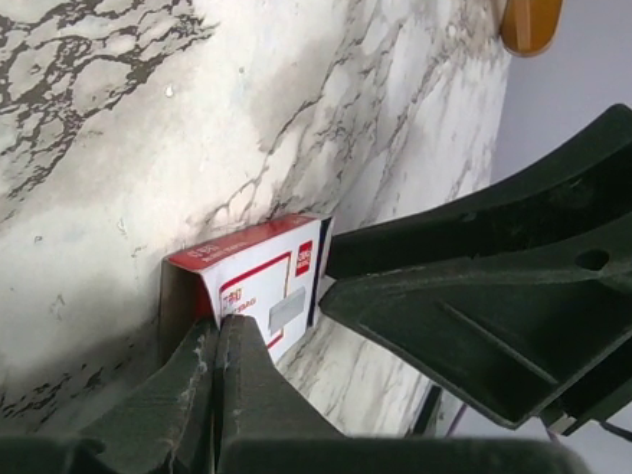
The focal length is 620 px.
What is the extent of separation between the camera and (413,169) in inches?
13.56

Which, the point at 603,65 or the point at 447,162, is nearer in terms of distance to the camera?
the point at 447,162

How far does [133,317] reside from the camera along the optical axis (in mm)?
129

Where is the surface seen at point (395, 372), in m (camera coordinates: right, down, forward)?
(0.052, 0.092, 0.426)

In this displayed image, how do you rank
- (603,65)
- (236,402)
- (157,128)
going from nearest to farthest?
(236,402) → (157,128) → (603,65)

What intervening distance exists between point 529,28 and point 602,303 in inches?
13.86

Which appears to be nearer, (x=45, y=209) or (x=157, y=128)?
(x=45, y=209)

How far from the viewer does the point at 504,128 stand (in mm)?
714

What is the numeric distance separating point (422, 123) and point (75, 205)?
259 millimetres

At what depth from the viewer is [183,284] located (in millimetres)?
141

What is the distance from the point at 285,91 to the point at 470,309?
0.09 metres

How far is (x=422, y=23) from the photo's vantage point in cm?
29.6

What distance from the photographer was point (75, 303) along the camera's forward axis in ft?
0.36

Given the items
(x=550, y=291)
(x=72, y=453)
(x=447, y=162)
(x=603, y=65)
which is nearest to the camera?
(x=72, y=453)

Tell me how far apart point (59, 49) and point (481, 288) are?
0.15 metres

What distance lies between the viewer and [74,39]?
0.321ft

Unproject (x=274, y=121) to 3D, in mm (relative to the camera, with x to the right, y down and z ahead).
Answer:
(-12, -32, 174)

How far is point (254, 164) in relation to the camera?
0.17 meters

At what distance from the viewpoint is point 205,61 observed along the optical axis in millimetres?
134

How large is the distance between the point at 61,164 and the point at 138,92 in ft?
0.08

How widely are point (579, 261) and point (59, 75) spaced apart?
0.15m

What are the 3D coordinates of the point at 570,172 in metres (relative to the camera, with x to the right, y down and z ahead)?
(0.087, -0.022, 0.223)

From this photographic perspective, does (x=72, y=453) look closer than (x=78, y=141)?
Yes
